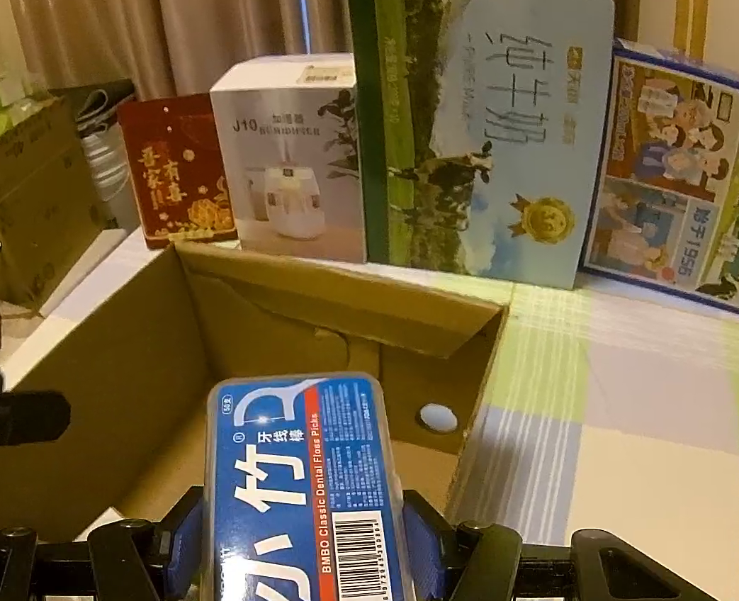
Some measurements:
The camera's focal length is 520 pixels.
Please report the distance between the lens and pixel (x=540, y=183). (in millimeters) 428 mm or so.
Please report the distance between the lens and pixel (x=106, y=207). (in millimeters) 1348 mm or so.
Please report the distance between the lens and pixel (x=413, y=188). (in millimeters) 460 mm or so.
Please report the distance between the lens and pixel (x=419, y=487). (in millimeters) 322 mm or so.
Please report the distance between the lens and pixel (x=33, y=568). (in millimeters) 64 mm or so.
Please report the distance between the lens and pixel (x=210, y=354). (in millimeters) 377 mm or so.
